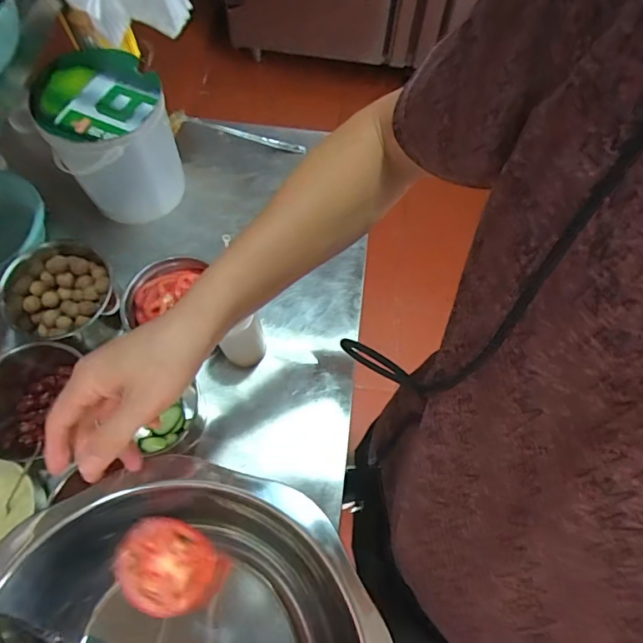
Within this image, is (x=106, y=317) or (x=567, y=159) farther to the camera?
(x=106, y=317)

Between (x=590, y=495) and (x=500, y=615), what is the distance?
14.1 cm

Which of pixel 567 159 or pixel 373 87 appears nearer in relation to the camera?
pixel 567 159

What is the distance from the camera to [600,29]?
194mm

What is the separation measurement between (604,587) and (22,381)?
2.419ft

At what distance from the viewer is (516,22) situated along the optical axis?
227 mm

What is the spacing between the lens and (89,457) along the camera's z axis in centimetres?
36.5

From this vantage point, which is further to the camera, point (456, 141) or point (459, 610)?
point (459, 610)

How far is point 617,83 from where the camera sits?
0.637ft

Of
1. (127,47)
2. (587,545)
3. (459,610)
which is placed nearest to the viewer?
(587,545)

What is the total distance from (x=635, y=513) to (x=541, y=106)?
0.20 meters

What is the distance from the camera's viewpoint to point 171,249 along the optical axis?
85.9 centimetres

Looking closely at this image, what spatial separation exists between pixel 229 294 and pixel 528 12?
0.27 metres

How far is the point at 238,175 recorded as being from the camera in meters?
0.89

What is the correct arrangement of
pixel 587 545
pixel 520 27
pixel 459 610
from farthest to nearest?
pixel 459 610 → pixel 587 545 → pixel 520 27

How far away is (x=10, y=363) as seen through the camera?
0.63 m

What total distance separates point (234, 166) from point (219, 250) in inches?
6.89

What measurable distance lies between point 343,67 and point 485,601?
1847 mm

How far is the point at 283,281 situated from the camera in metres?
0.43

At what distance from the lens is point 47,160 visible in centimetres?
91.1

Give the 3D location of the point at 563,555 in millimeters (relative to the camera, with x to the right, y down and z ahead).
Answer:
(132, 128, 262)

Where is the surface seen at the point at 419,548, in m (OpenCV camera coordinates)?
(0.078, 0.181, 0.383)

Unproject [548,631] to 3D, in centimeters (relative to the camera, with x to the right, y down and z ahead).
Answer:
(13.9, 19.0, 29.5)
